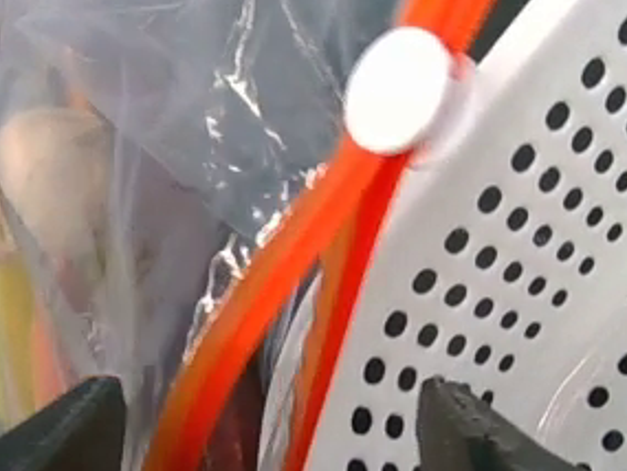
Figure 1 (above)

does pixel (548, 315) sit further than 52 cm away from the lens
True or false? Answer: false
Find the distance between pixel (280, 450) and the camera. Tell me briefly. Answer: Along the camera's viewing axis, pixel (280, 450) is 17.7 cm out.
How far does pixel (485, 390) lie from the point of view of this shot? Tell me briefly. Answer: Relative to the camera, pixel (485, 390) sits at a depth of 22.5 cm.
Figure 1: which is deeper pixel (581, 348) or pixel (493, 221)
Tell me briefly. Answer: Of pixel (581, 348) and pixel (493, 221), the one sitting further away is pixel (581, 348).
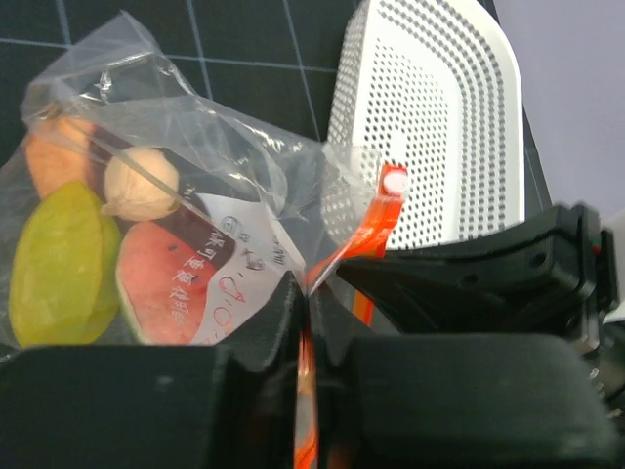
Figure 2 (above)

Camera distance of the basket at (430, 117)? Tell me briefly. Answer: The distance from the camera to the basket at (430, 117) is 49.4 cm.
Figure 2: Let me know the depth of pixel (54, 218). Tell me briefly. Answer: Measured from the camera, pixel (54, 218) is 22.6 cm away.
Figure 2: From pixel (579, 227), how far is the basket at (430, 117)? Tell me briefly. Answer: distance from pixel (579, 227) to the basket at (430, 117) is roughly 35.4 cm
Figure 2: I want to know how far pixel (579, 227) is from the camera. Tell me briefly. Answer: Pixel (579, 227) has a depth from the camera of 17.4 cm.
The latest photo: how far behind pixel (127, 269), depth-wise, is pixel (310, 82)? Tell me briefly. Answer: The distance from the camera to pixel (310, 82) exceeds that to pixel (127, 269) by 18.5 cm.
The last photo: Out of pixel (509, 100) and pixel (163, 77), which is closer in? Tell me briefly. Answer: Looking at pixel (509, 100) and pixel (163, 77), what sits nearer the lens is pixel (163, 77).
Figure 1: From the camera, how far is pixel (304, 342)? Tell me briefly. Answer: Pixel (304, 342) sits 17.6 cm from the camera.
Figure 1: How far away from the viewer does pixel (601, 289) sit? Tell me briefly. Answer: The distance from the camera to pixel (601, 289) is 22.9 cm.
